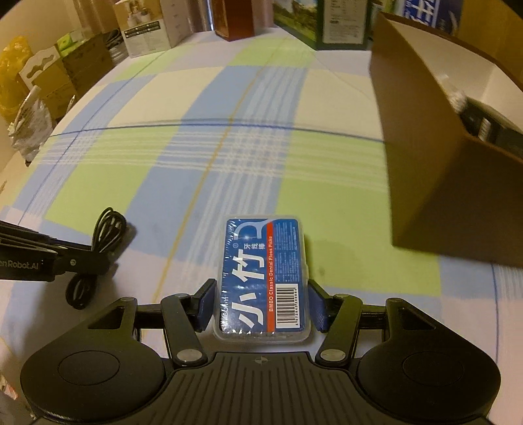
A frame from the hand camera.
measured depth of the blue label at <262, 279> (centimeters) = 12.8
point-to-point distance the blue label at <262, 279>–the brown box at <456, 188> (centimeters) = 12.3
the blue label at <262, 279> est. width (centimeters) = 4.3
